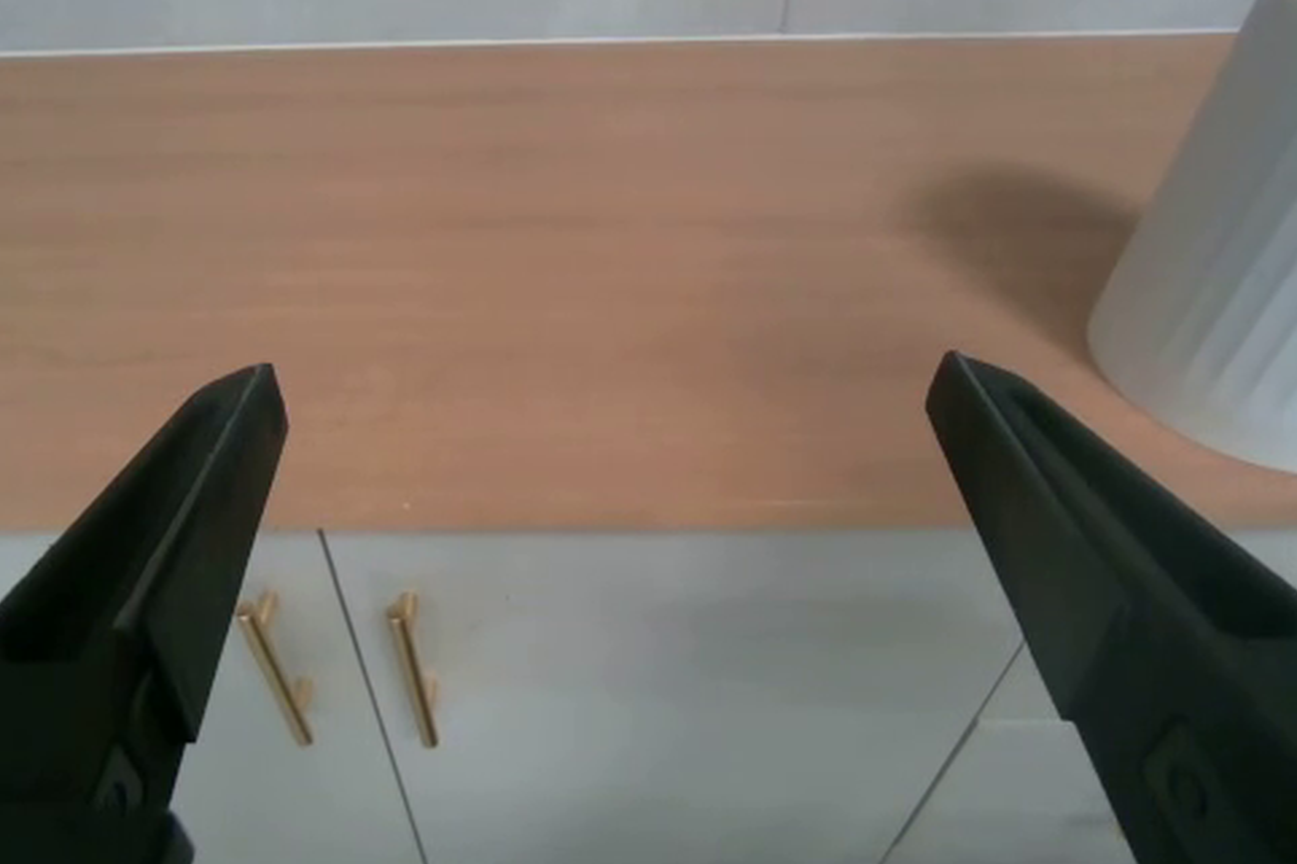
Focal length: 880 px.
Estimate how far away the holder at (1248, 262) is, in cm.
39.8
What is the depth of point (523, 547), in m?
0.447
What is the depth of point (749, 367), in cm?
48.2
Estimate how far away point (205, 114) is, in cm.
74.6
